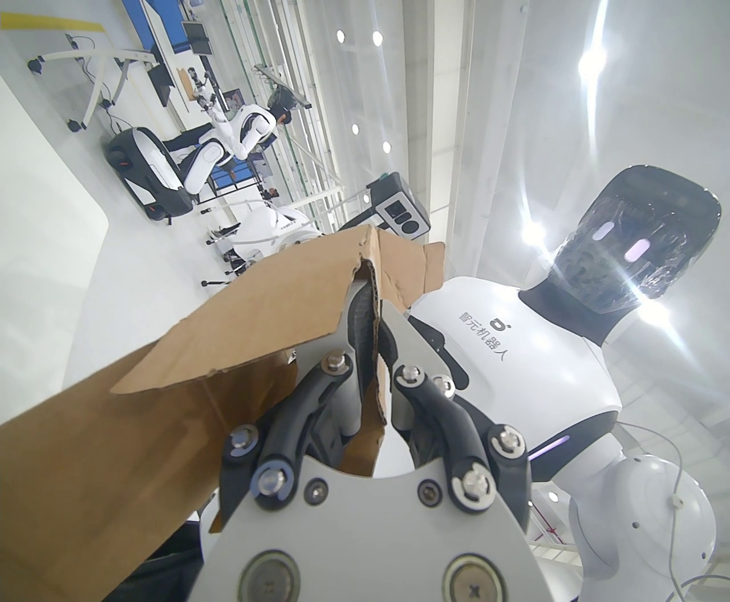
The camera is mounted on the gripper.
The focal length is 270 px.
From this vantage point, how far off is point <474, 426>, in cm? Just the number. 7.3
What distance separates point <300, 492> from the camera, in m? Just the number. 0.059
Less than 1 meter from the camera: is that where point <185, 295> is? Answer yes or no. No.
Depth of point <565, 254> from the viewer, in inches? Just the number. 16.3
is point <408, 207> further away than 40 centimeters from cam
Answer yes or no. No.
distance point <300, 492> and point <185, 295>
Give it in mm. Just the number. 2881
